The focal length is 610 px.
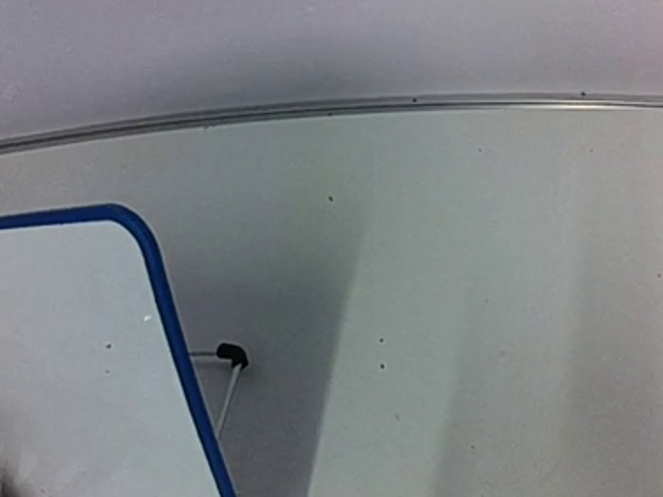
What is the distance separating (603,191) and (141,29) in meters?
0.457

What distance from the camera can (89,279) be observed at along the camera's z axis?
0.240 metres

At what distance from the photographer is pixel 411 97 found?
549 millimetres

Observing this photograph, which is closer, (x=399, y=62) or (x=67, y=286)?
(x=67, y=286)

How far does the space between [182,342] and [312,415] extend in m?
0.159

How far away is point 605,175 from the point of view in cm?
41.2

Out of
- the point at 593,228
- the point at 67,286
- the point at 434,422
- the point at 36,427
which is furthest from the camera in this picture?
the point at 593,228

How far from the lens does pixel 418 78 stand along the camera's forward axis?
53.4 centimetres

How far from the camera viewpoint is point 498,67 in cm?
49.7

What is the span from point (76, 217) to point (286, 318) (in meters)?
0.214

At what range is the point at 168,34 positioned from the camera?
568 mm

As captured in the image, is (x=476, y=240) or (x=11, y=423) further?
(x=476, y=240)

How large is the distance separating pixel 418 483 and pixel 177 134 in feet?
1.434

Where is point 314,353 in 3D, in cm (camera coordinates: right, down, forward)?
(-1.1, 7.0, 40.0)

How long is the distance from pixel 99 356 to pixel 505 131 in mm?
353

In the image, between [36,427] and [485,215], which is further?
[485,215]

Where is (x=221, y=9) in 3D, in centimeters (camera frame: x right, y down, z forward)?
(-10.3, -22.0, 52.7)

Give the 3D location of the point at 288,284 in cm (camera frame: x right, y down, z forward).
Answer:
(-3.2, 2.6, 44.2)

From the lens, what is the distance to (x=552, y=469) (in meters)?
0.305

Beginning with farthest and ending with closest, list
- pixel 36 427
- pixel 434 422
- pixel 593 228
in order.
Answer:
1. pixel 593 228
2. pixel 434 422
3. pixel 36 427

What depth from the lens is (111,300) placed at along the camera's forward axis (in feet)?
0.783

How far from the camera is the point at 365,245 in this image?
1.448 feet

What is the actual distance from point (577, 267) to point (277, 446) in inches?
8.90
